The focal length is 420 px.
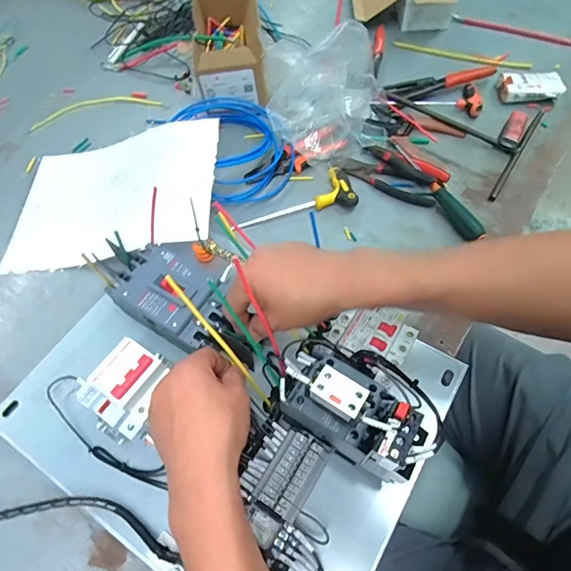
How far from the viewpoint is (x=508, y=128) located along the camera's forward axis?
609mm

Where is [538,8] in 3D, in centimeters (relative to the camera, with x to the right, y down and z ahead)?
(51.0, -55.6, 84.5)

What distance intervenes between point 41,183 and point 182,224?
0.832 ft

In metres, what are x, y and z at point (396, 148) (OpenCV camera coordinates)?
(0.161, -0.200, 0.611)

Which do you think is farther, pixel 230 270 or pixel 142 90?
pixel 142 90

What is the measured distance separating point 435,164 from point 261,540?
0.517 meters

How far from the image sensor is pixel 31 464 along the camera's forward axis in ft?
1.402

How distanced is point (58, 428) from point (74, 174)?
0.352m

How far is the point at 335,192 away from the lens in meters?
0.576

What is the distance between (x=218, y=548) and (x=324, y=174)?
48.0cm

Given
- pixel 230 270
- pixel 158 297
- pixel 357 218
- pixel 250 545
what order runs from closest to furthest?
pixel 250 545, pixel 158 297, pixel 230 270, pixel 357 218

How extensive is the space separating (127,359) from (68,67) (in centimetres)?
63.0

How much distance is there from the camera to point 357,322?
1.347ft

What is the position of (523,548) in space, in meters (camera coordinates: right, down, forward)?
(0.250, 0.276, 0.442)

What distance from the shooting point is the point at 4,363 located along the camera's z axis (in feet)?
1.616

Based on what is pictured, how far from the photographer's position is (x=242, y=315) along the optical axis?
1.366 feet

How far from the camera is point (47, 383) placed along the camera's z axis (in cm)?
46.1

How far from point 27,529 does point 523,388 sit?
0.578 metres

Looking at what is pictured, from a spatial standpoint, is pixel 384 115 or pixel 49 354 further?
pixel 384 115

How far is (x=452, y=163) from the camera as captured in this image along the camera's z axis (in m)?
0.603

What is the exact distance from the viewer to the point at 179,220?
518 mm

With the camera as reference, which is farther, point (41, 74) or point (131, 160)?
point (41, 74)

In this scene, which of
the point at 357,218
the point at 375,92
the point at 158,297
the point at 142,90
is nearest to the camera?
the point at 158,297
